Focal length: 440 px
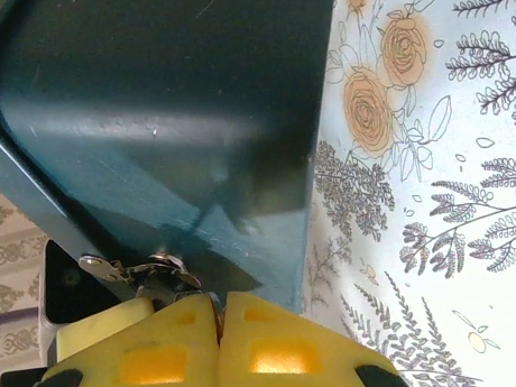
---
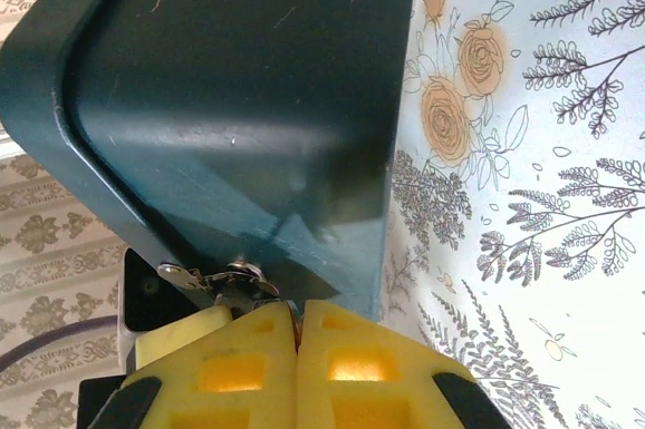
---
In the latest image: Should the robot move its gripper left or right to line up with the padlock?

Left.

